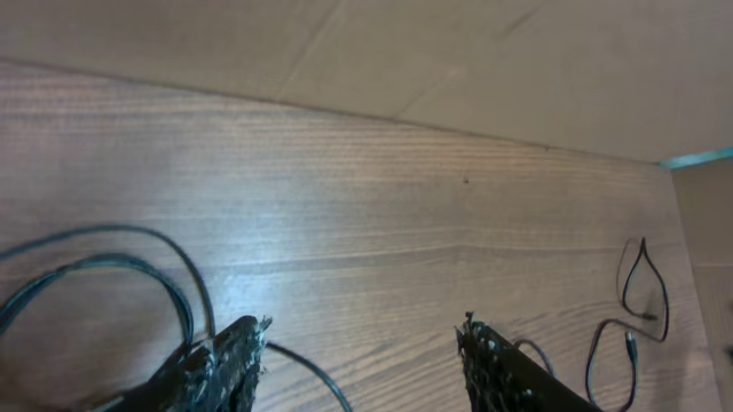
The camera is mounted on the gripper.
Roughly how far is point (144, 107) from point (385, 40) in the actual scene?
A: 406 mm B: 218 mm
B

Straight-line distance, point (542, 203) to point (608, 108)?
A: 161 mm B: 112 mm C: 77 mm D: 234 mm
A

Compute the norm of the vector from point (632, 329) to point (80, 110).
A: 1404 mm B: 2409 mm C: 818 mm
C

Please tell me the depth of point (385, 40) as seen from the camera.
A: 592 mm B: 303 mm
B

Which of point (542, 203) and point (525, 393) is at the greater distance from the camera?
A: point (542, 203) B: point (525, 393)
A

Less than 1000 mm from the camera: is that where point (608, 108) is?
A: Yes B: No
A

